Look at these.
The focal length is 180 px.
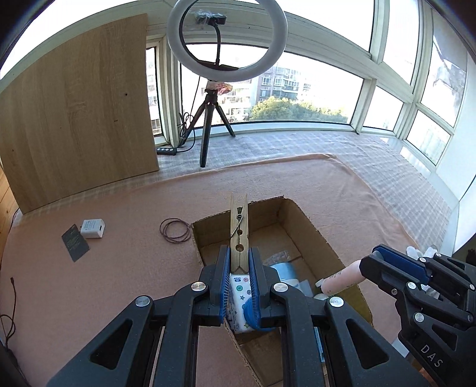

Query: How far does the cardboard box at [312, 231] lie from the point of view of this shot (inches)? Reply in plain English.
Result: The camera is 10.4 inches from the cardboard box at [312, 231].
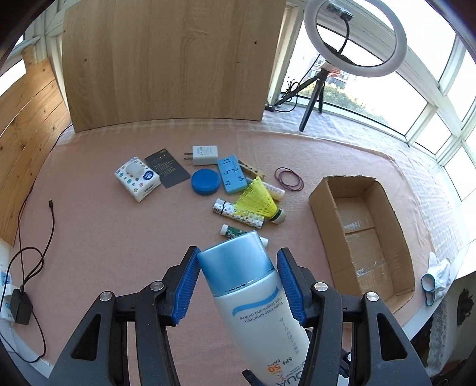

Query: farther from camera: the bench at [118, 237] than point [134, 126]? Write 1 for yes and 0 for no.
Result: 0
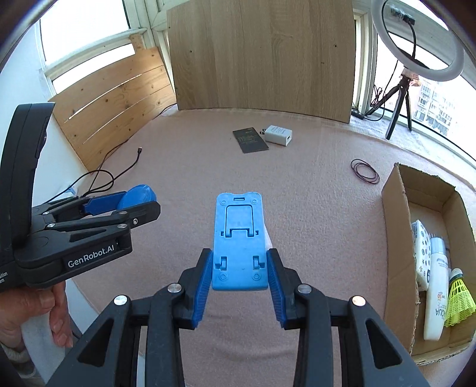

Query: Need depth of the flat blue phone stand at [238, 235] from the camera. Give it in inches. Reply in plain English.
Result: Roughly 5.0 inches.
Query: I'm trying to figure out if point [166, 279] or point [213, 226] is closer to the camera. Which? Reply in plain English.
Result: That's point [166, 279].
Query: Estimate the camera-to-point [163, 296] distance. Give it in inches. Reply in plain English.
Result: Roughly 2.7 inches from the viewpoint.
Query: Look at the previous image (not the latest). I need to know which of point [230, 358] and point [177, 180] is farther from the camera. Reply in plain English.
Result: Point [177, 180] sits farther back.
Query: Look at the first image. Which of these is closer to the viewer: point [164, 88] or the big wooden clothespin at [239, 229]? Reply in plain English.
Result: Closer: the big wooden clothespin at [239, 229]
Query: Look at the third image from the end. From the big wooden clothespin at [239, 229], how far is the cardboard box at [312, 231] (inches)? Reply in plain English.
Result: Around 7.1 inches, point to point.
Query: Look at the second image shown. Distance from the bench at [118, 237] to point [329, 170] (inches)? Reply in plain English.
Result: That's roughly 17.7 inches.
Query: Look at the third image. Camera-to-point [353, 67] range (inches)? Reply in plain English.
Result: The depth is 11.0 inches.
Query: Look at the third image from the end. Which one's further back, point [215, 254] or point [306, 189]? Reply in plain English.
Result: Point [306, 189] is more distant.
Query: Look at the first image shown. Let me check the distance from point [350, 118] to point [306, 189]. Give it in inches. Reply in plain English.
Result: roughly 28.1 inches
